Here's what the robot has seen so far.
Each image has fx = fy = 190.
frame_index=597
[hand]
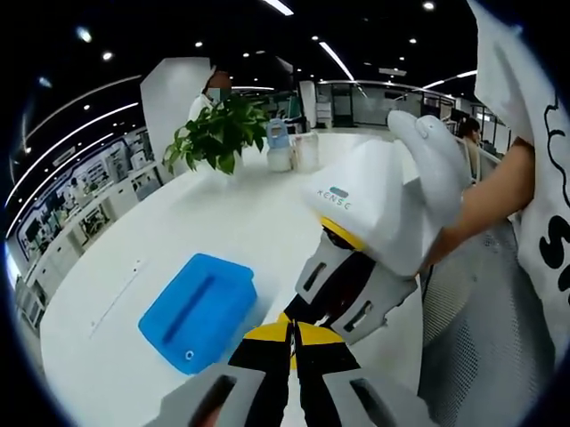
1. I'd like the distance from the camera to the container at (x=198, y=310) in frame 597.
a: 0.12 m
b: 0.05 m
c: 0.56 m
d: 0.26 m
d: 0.26 m
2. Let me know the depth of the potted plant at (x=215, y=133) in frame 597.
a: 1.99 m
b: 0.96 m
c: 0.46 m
c: 0.46 m
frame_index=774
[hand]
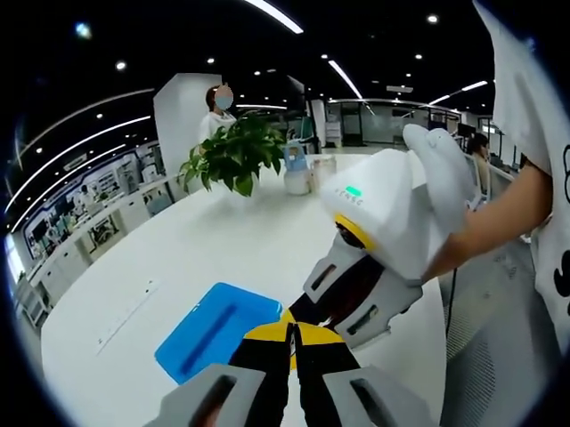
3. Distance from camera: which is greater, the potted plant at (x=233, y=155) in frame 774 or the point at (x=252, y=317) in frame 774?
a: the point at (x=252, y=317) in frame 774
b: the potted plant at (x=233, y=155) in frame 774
b: the potted plant at (x=233, y=155) in frame 774
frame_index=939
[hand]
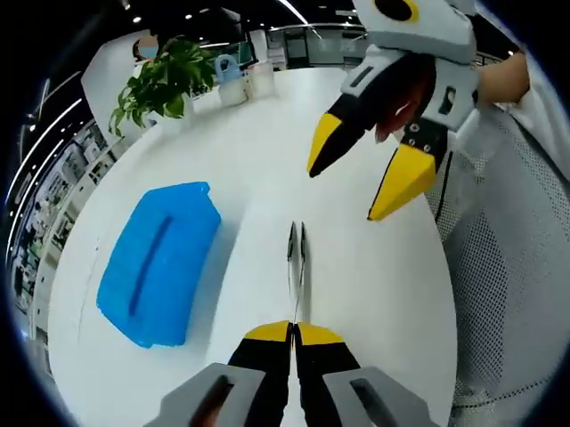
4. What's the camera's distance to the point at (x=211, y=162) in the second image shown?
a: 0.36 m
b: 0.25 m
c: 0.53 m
c: 0.53 m
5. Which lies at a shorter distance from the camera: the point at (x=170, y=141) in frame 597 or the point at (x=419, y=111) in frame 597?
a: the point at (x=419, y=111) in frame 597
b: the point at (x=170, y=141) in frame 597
b: the point at (x=170, y=141) in frame 597
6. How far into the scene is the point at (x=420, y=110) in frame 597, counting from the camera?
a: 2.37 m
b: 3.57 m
b: 3.57 m
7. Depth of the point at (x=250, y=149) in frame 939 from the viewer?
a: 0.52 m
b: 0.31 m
b: 0.31 m
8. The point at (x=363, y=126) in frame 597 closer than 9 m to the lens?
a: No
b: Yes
b: Yes
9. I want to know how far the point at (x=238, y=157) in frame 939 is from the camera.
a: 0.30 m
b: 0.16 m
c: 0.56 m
a: 0.30 m
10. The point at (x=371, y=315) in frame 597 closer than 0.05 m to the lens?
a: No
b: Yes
a: No
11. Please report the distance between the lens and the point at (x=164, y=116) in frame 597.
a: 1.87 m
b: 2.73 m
a: 1.87 m
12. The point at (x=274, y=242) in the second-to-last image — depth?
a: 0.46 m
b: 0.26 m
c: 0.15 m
a: 0.46 m
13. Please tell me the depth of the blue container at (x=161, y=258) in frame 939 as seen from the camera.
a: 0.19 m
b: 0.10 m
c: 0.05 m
a: 0.19 m
